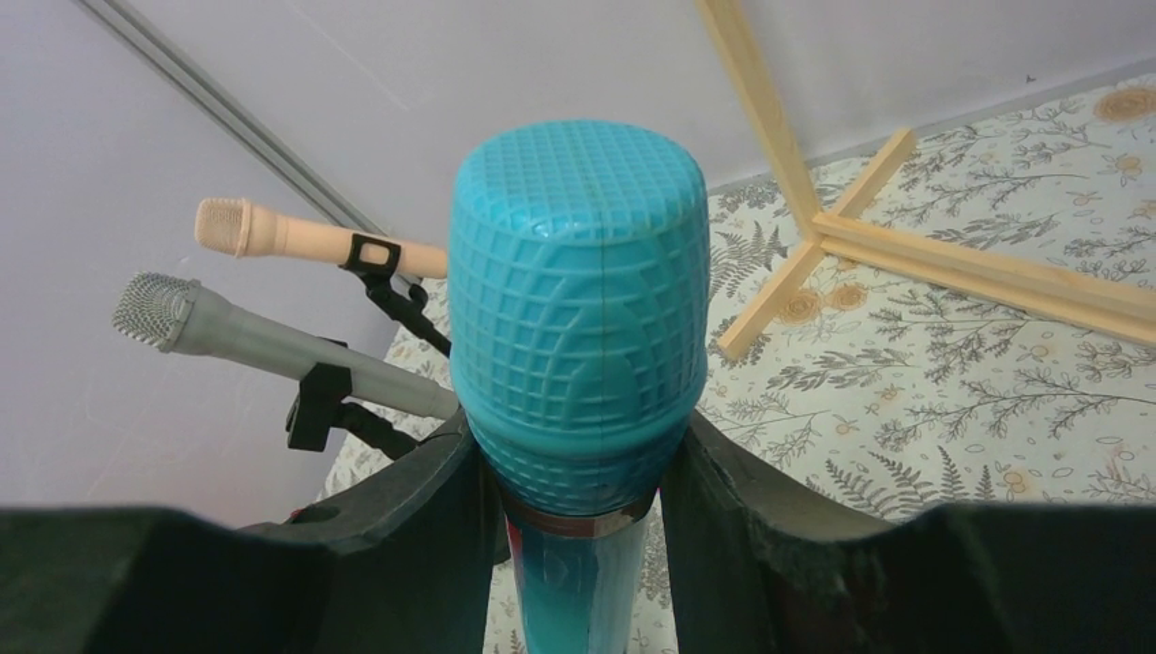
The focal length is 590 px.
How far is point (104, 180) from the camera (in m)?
0.649
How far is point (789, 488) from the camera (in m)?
0.087
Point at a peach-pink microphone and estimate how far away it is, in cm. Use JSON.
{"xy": [243, 230], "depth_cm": 46.8}
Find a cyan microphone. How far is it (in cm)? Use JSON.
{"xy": [580, 251], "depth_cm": 7.3}
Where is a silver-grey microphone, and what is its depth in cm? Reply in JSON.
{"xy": [171, 314], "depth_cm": 35.0}
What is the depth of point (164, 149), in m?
0.702
